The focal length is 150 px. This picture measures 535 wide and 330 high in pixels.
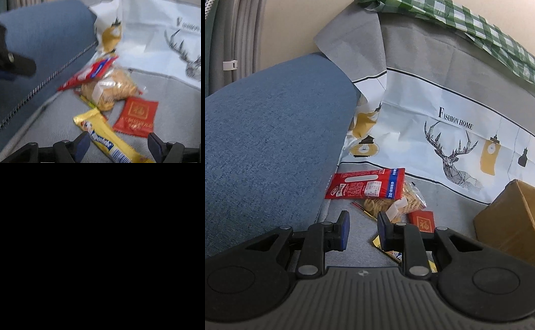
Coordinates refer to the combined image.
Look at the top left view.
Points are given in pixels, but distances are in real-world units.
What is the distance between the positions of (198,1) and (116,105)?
395mm

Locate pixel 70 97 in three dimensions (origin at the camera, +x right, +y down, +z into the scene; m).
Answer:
(-0.055, 0.028, 0.269)

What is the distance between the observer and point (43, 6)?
0.290m

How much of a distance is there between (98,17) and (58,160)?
340 millimetres

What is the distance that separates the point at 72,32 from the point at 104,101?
6.77 inches

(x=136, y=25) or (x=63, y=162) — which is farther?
(x=136, y=25)

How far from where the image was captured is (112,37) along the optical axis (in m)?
0.425

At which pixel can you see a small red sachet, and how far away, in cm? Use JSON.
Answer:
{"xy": [137, 116], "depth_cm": 20.7}

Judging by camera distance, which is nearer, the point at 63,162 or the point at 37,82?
the point at 63,162

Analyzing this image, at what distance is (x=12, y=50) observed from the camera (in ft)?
0.602

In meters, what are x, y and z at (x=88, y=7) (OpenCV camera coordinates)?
(-0.037, -0.194, 0.359)

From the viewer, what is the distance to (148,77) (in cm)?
29.4

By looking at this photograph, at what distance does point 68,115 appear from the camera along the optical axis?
233 millimetres

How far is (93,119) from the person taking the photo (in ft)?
0.665

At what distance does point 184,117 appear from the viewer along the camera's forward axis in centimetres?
20.7

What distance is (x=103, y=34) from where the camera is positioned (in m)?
0.412

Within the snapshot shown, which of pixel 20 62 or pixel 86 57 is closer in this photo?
pixel 20 62

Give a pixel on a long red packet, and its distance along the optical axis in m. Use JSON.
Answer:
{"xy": [90, 72], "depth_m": 0.239}

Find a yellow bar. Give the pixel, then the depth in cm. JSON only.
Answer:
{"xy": [108, 140], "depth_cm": 16.8}

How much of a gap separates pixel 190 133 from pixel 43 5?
1.272ft
